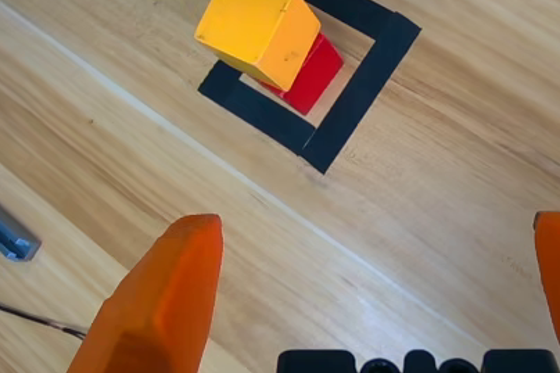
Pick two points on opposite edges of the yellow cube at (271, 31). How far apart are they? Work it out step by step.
Physical span ≈ 5.4 cm
Opposite edges: (209, 1), (310, 51)
Apparent span = sqrt((310 - 209)^2 + (51 - 1)^2) = 113 px
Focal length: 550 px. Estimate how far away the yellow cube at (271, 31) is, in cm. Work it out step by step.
Depth = focal length * physical span / apparent span = 550 * 5.4 / 113 = 26.3 cm
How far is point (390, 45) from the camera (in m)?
0.319
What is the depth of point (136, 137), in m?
0.351
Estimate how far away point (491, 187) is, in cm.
29.7
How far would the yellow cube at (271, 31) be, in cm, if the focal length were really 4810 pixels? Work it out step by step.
Depth = focal length * physical span / apparent span = 4810 * 5.4 / 113 = 229.9 cm
